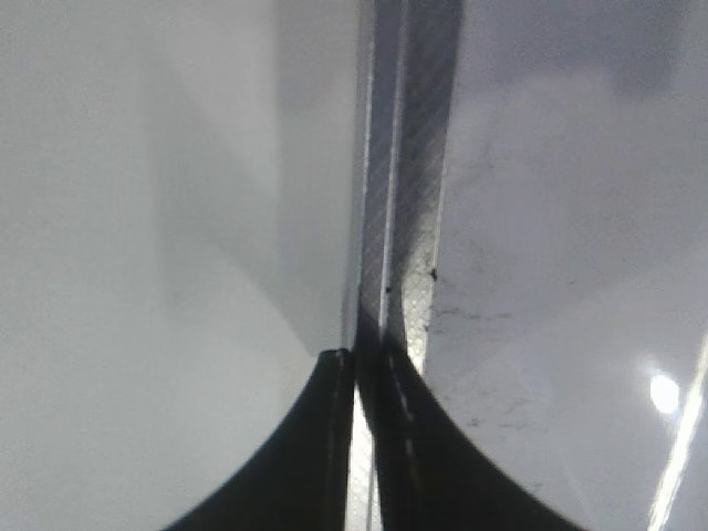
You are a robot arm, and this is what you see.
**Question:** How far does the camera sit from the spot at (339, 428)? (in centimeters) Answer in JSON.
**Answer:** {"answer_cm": 8.9}

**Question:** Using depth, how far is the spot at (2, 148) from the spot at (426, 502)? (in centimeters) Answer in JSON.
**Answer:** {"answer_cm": 11.4}

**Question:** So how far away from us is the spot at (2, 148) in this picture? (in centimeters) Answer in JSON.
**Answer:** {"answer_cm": 12.0}

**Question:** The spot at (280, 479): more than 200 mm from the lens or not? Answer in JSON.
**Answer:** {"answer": false}

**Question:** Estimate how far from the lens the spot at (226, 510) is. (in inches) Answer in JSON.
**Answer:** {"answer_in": 2.5}

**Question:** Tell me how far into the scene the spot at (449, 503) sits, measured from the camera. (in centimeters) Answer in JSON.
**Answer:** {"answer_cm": 6.6}

